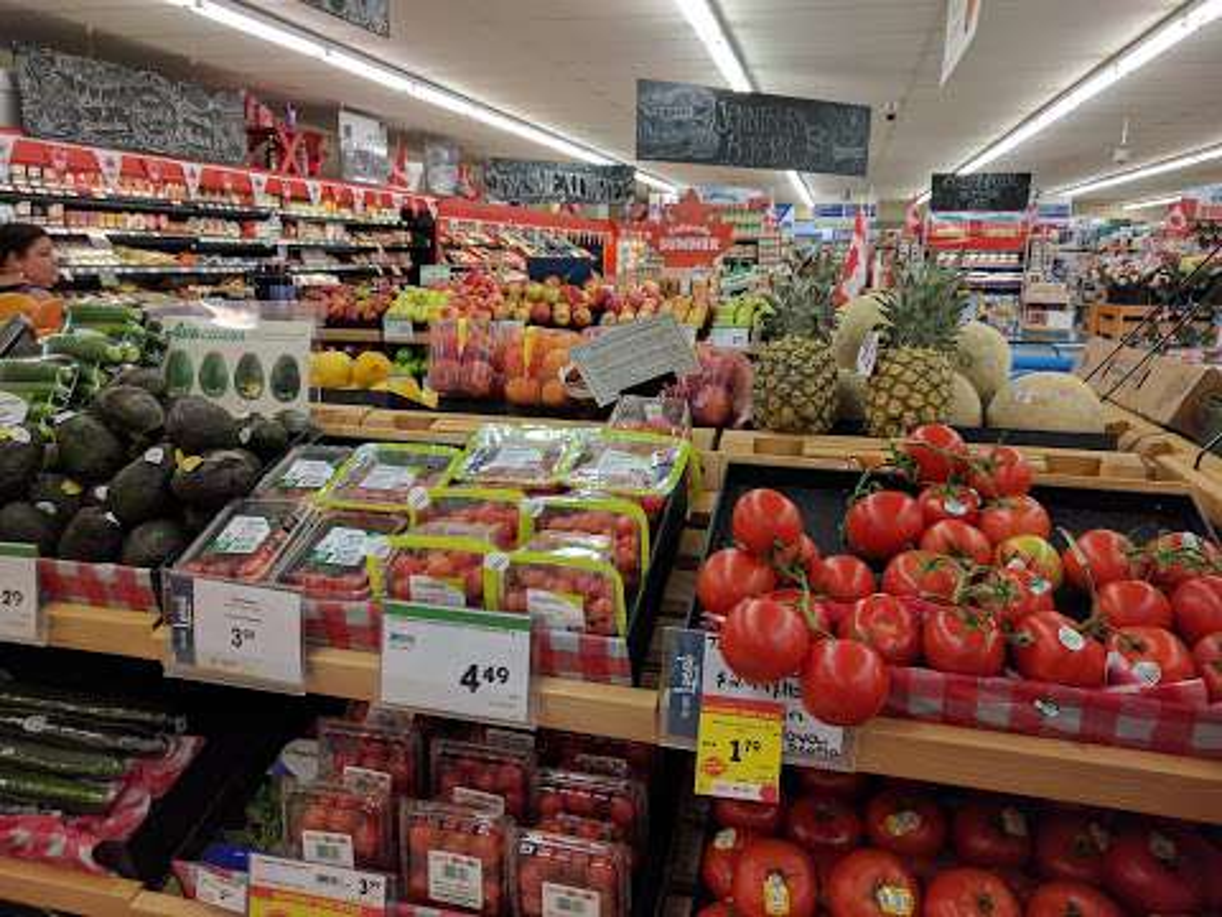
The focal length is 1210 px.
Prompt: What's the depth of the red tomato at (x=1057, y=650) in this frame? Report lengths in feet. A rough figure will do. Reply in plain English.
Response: From the lens, the red tomato at (x=1057, y=650) is about 3 ft away.

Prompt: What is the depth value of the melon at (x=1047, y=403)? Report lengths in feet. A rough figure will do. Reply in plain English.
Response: The distance from the camera to the melon at (x=1047, y=403) comes out to 6 ft.

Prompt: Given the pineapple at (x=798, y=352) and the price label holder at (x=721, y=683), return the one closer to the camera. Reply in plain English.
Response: From the camera's viewpoint, the closer of the pineapple at (x=798, y=352) and the price label holder at (x=721, y=683) is the price label holder.

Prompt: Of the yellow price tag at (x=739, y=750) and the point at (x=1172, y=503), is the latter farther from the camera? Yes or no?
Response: yes

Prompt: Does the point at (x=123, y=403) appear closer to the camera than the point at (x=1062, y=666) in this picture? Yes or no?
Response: no

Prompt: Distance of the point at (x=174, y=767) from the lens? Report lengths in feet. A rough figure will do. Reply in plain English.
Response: Seen from the camera, the point at (x=174, y=767) lies at a depth of 5 ft.

